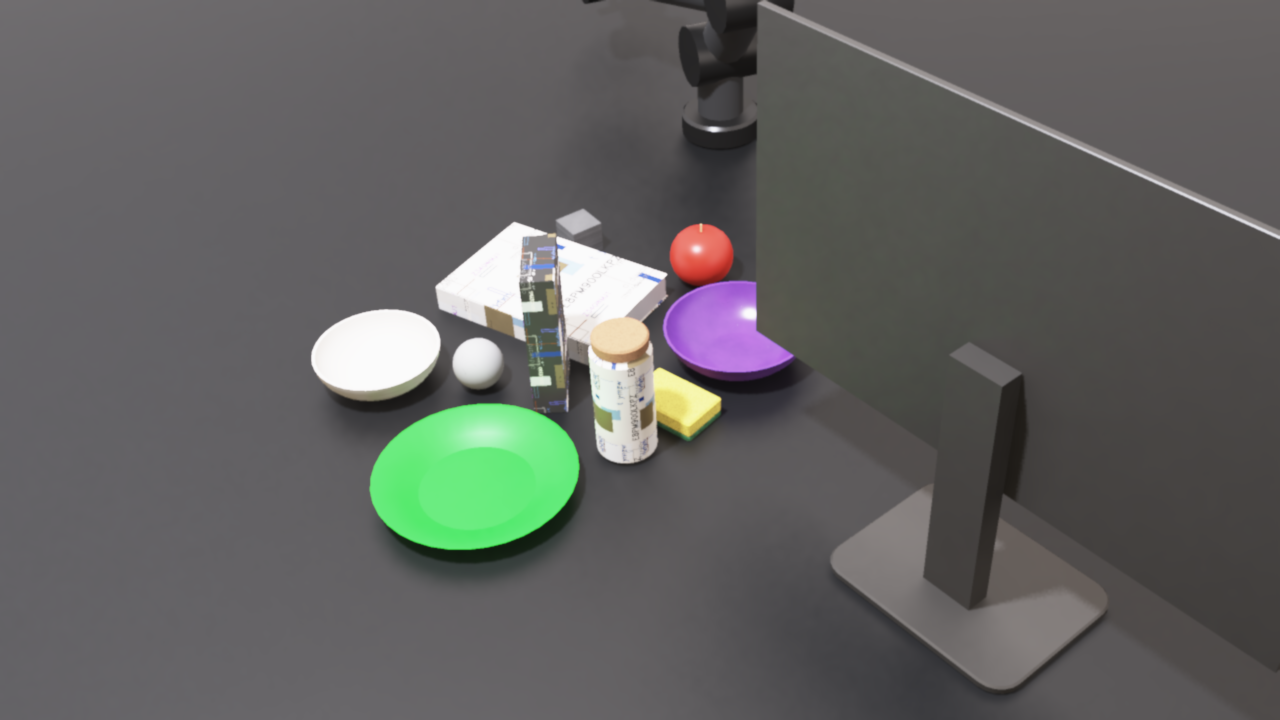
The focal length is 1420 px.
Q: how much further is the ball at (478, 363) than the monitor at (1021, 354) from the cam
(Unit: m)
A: 0.42 meters
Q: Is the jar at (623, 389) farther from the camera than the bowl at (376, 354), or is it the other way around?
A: the bowl
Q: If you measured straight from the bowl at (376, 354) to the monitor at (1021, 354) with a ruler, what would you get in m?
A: 0.79 meters
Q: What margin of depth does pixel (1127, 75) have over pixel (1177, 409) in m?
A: 1.04 meters
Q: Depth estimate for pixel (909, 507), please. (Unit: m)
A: 1.40 meters
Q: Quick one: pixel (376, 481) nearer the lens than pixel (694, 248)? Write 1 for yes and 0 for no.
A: 1
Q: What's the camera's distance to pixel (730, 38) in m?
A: 1.83 meters
